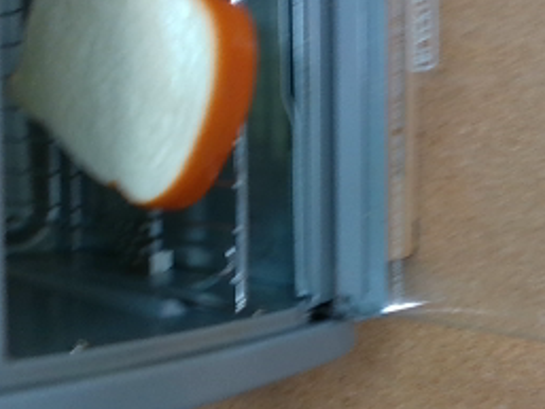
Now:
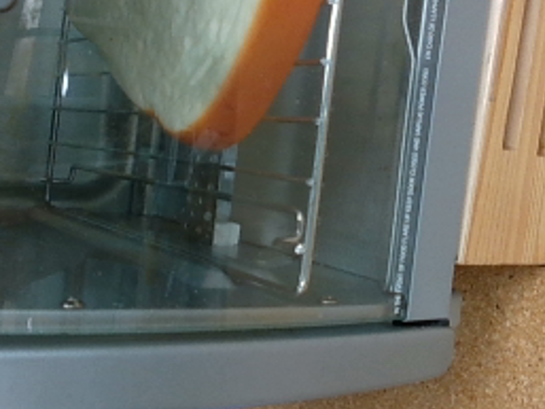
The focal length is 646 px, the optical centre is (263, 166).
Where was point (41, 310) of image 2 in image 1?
[60, 357]
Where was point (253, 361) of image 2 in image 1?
[215, 366]
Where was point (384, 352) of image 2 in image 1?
[305, 343]
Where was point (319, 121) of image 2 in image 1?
[238, 185]
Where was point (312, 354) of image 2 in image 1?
[255, 354]
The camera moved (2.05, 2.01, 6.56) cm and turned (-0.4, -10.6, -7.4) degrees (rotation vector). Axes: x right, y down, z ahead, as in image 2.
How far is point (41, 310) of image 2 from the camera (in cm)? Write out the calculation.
Same point in image 1: (60, 357)
Lens distortion: small
Without the rotation = (60, 357) rotated by (0.4, 10.6, 7.4) degrees = (164, 325)
Parallax in x = 164 - 41 = 123 px
Pixels from centre = 164 - 263 = -99 px
Depth = (focal length × move right - pixels from centre × move ahead) / parallax = (646 × 2.05 - (-99) × 6.56) / 123 = (1324.3 - (-649.44)) / 123 = 1973.74 / 123 = 16.0 cm
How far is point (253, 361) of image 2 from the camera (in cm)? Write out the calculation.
Same point in image 1: (215, 366)
Lens distortion: small
Without the rotation = (215, 366) rotated by (0.4, 10.6, 7.4) degrees = (309, 361)
Parallax in x = 309 - 253 = 56 px
Pixels from centre = 309 - 263 = 46 px
Depth = (focal length × move right - pixels from centre × move ahead) / parallax = (646 × 2.05 - 46 × 6.56) / 56 = (1324.3 - 301.76) / 56 = 1022.54 / 56 = 18.3 cm
